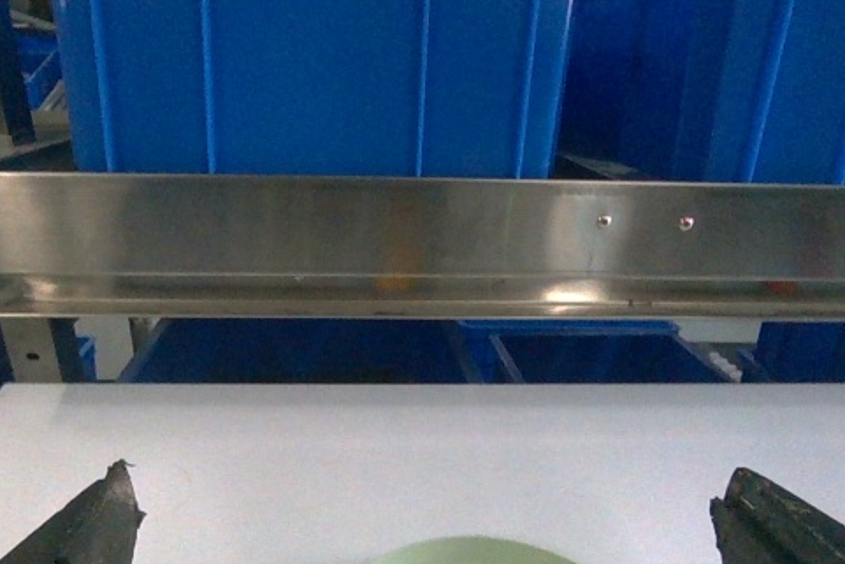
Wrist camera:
<question>Is the blue bin seen at <303, 41> positioned to the left or right of the gripper in this frame?</question>
<answer>Left</answer>
<question>How far forward along the gripper's axis does the blue bin seen at <303, 41> sit relative to the gripper's fingertips?</question>
<answer>39.4 cm</answer>
<question>In the wrist image, what vertical offset does the blue bin seen at <303, 41> have from the end effector's pointing axis?</question>
<answer>Up: 0.9 cm</answer>
